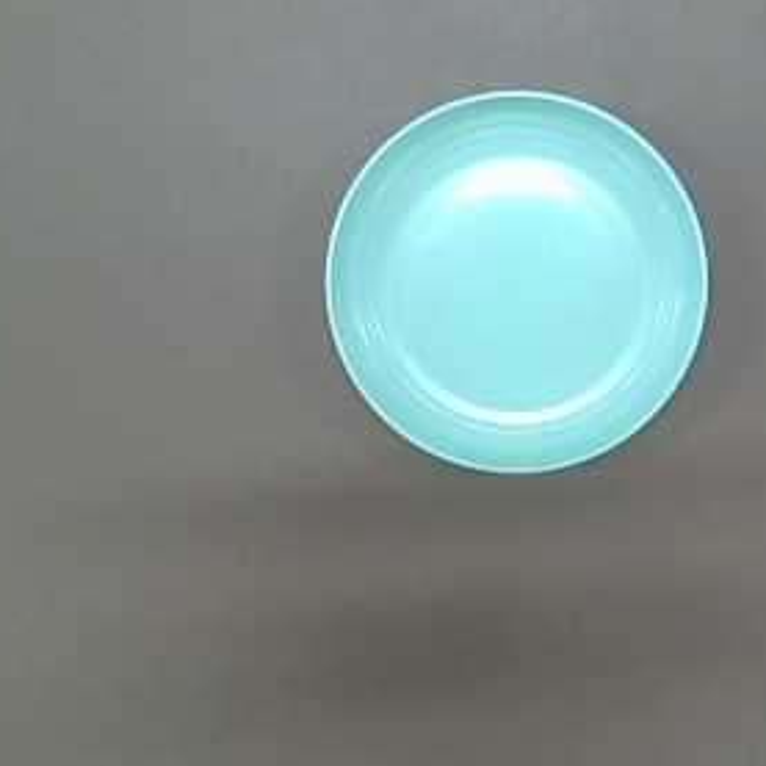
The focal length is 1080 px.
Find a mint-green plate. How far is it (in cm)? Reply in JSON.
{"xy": [518, 253], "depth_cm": 57.0}
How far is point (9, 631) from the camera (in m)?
0.607
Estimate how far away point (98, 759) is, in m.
0.620
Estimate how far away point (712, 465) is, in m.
0.596
